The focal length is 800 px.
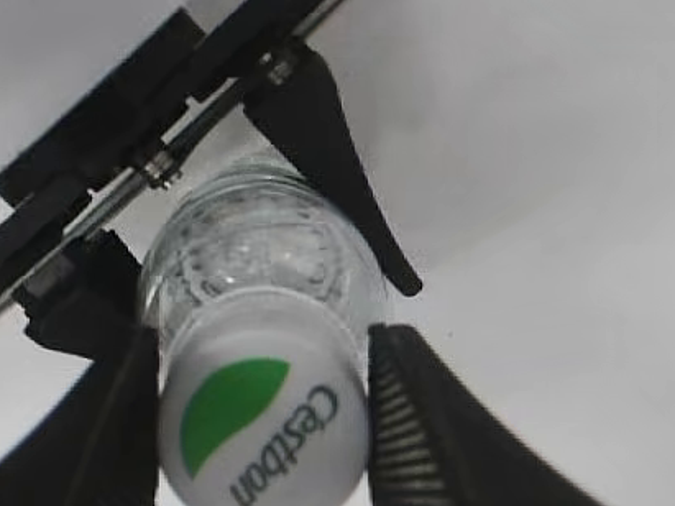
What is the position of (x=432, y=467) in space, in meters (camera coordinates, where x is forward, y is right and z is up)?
(0.086, 0.010, -0.022)

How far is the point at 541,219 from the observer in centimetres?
28.7

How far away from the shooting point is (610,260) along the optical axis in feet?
0.95

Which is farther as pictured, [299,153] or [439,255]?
[439,255]

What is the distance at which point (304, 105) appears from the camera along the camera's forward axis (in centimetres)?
19.7

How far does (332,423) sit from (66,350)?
0.11 metres

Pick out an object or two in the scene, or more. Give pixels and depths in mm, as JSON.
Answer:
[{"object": "cap", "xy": [258, 423], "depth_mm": 109}]

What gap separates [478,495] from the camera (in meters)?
0.08

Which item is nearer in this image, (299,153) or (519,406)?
(299,153)

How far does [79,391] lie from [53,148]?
9.1 cm

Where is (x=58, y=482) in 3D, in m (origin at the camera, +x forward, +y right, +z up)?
(0.078, -0.027, -0.022)

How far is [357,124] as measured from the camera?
0.921 feet

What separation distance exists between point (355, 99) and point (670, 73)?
0.346 feet

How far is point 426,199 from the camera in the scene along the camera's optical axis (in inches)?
11.24

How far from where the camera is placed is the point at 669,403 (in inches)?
11.76

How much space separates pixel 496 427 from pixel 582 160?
210 mm

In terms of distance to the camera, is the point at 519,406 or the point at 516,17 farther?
the point at 519,406

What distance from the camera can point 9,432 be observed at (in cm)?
29.7
